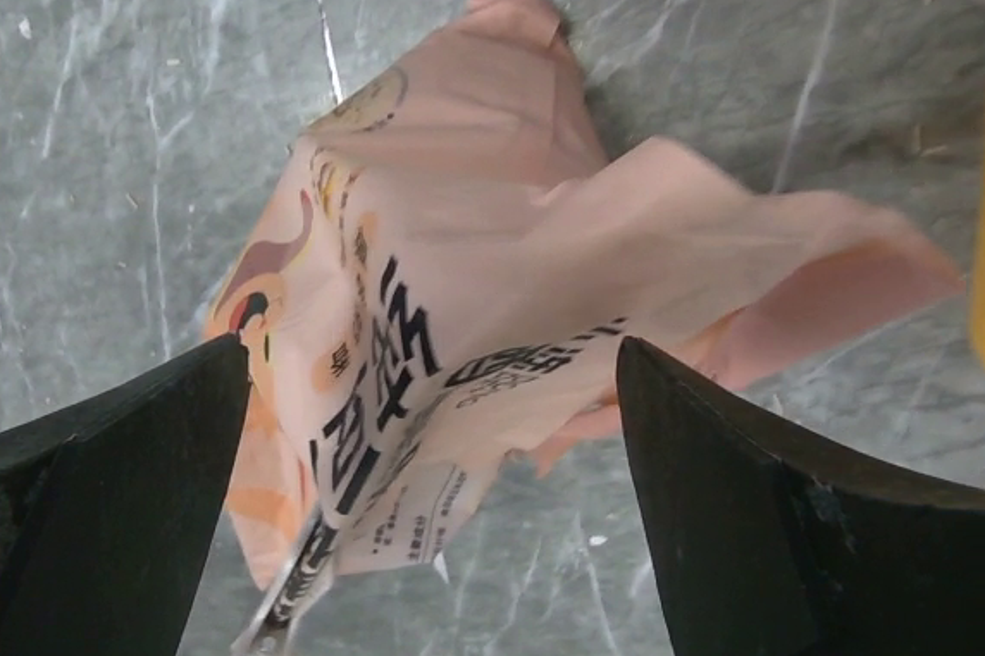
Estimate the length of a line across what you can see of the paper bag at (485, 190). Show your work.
Real span ≈ 14.2 cm
Edges: (414, 49), (609, 433)
Span in the image = √((609 − 414)² + (433 − 49)²) = 431 px
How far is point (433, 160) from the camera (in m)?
0.179
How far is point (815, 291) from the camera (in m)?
0.153
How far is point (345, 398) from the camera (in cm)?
16.1
